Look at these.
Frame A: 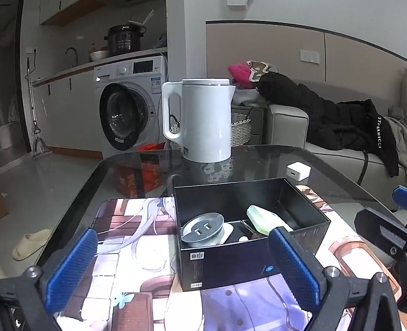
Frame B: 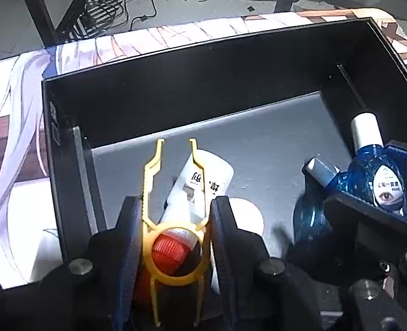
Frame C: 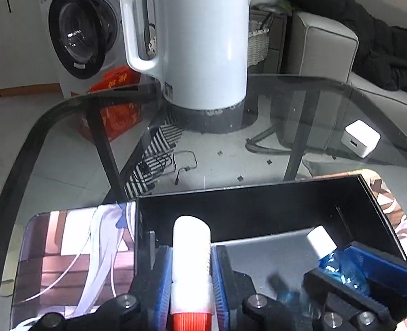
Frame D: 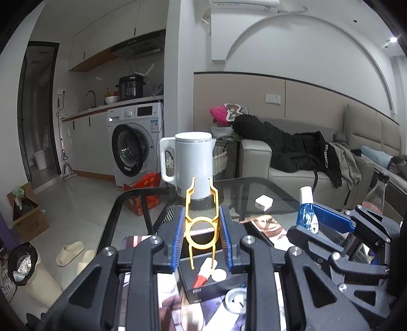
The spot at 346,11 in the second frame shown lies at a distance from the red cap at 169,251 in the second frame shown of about 261 millimeters.
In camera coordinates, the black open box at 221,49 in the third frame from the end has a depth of 138 millimeters.
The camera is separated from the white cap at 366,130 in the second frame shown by 137 millimeters.
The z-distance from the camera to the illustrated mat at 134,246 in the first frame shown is 260 millimeters.
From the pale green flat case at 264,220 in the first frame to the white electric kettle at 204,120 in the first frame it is 336 millimeters.
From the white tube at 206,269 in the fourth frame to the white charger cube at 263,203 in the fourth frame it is 313 millimeters.
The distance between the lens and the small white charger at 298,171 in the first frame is 454 millimeters.
